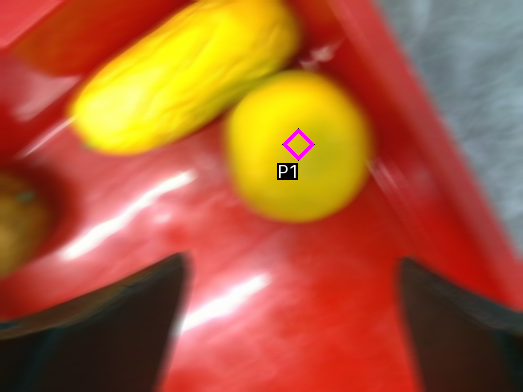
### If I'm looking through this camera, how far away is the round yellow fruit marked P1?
0.162 meters

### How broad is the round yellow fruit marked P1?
0.069 meters

